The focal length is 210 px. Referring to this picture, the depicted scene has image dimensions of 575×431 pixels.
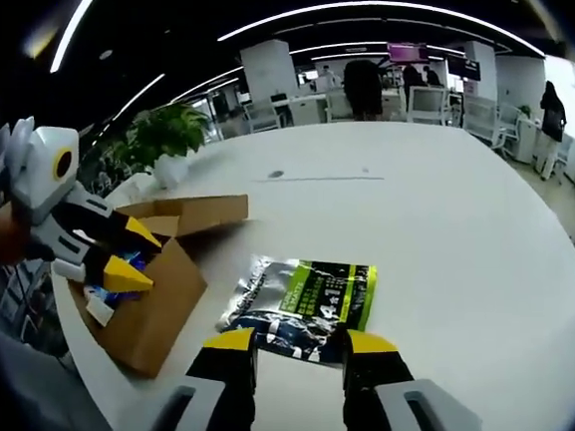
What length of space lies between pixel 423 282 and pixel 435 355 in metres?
0.087

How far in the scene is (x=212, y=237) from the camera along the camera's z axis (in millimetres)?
357

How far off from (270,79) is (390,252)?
569.0 cm

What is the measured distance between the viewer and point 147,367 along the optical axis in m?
0.149

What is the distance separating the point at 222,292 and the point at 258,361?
4.26 inches

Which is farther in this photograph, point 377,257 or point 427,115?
point 427,115

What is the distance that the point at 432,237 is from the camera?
23.7 cm

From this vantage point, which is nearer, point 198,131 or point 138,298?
point 138,298

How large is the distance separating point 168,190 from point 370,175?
2.161 ft

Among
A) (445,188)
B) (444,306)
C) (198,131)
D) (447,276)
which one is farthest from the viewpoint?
(198,131)

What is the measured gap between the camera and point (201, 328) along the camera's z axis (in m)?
0.208

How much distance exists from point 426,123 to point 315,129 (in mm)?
1909

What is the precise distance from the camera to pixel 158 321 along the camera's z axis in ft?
0.594

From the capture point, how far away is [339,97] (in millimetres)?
2645

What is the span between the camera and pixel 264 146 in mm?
794

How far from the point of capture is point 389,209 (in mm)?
310

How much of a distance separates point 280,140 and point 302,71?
5712mm

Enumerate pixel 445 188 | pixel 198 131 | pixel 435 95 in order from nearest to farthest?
pixel 445 188 < pixel 198 131 < pixel 435 95

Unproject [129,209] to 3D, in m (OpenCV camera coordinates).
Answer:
(-0.375, -0.024, 0.396)

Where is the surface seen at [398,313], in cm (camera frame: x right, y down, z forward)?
(11.0, 9.6, 17.2)

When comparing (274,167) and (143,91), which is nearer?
(274,167)

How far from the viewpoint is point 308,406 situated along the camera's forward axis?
12.1cm

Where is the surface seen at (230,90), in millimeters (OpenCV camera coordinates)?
(-1597, -3488, 4954)
